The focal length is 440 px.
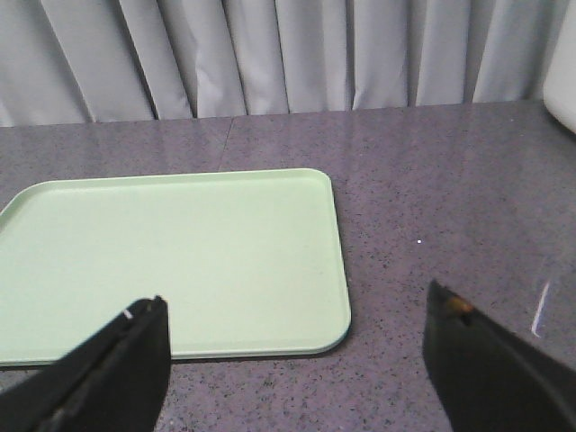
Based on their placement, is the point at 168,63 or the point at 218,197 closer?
the point at 218,197

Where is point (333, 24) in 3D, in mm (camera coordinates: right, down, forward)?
(70, -261, 644)

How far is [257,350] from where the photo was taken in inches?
13.23

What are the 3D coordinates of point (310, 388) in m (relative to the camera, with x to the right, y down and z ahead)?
(0.018, 0.131, 0.319)

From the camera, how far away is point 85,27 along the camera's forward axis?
2.120 ft

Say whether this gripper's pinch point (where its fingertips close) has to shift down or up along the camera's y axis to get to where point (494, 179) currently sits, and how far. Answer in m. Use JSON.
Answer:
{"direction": "up", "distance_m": 0.063}

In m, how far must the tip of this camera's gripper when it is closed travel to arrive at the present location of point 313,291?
0.28

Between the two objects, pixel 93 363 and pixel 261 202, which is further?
pixel 261 202

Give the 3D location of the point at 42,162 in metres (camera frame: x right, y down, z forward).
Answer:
(-0.343, -0.061, 0.633)

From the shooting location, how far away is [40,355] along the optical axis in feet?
1.17

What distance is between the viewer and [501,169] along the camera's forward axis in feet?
1.78

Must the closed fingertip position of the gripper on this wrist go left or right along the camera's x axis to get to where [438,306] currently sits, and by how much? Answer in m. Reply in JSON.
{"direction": "right", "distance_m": 0.033}

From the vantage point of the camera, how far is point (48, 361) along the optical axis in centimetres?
34.4

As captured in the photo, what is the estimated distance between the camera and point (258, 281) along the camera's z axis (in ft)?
1.33

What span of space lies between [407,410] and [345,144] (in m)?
0.39

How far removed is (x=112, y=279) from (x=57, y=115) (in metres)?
0.44

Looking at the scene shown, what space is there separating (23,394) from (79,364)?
0.034 ft

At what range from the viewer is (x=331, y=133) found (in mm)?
656

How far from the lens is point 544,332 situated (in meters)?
0.35

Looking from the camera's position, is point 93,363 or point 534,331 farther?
point 534,331

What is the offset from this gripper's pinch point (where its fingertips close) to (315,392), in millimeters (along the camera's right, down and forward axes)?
(18, 101, 200)

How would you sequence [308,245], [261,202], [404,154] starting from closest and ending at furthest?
[308,245] → [261,202] → [404,154]

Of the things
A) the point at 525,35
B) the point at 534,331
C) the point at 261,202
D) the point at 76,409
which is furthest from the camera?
the point at 525,35

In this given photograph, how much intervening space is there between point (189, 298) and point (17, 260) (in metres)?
0.20

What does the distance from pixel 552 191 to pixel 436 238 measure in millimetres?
164

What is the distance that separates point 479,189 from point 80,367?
505 millimetres

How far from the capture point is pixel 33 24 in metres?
0.65
